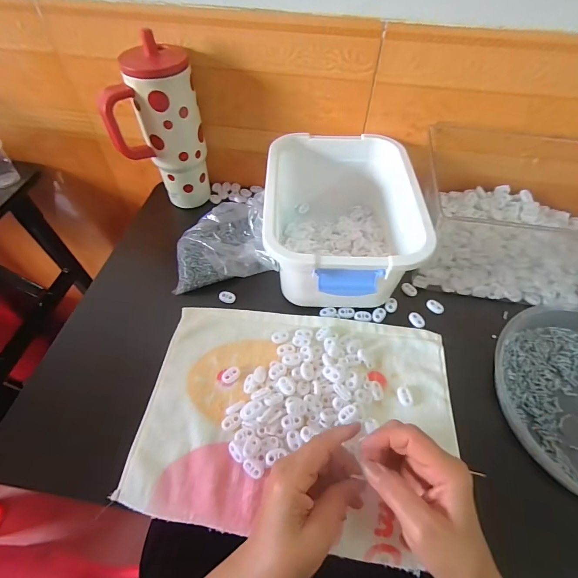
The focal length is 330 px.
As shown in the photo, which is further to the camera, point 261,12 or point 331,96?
point 331,96

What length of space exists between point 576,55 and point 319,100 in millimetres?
303

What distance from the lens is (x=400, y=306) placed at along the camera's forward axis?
0.451 meters

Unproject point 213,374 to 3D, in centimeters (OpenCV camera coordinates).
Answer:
(-8.8, 10.1, 38.4)

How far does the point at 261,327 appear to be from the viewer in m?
0.424

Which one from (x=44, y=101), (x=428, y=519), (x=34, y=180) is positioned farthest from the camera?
(x=34, y=180)

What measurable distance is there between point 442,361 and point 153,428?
0.341 metres

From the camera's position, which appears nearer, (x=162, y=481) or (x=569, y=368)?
(x=162, y=481)

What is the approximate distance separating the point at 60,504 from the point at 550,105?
4.481ft

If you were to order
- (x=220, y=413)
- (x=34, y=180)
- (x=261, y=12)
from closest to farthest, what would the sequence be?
(x=220, y=413) → (x=261, y=12) → (x=34, y=180)

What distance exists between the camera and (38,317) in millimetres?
755

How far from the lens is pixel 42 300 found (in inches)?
29.75

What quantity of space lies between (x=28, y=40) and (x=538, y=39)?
0.675 m

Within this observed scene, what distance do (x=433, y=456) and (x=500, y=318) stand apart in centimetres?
27.3

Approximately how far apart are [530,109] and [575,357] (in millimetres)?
330

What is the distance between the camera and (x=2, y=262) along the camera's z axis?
957mm

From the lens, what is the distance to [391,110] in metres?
0.464

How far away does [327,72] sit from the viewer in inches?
17.24

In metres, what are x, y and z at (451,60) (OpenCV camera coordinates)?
(0.201, -0.284, 0.408)

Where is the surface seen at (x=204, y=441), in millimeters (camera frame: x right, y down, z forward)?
(-88, 159, 343)

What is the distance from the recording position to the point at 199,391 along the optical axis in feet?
1.217

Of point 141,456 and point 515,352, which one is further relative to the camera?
point 515,352

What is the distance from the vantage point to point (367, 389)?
1.215ft
